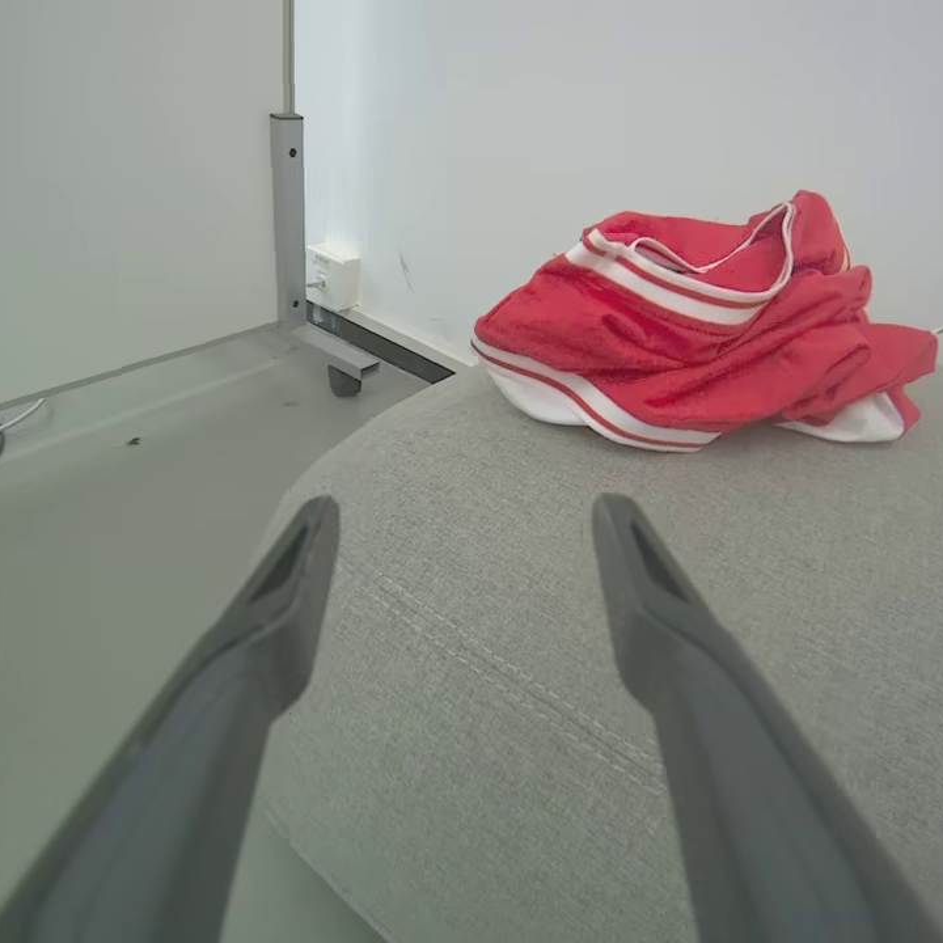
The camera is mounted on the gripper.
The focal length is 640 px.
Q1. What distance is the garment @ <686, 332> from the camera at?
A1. Depth: 0.289 metres.

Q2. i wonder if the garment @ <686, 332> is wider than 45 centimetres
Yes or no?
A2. no

